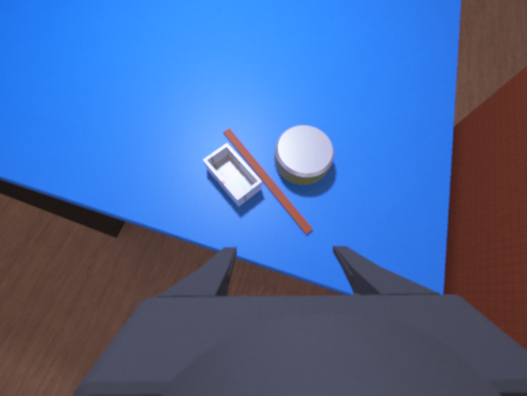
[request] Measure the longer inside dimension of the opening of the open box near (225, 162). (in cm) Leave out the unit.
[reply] 7
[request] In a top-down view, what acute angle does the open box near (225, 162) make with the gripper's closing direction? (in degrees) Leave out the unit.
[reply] 50
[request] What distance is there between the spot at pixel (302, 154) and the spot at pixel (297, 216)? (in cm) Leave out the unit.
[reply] 9
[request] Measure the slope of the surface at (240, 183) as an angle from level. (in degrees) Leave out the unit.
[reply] 0
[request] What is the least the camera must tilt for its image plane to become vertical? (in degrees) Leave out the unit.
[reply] 70
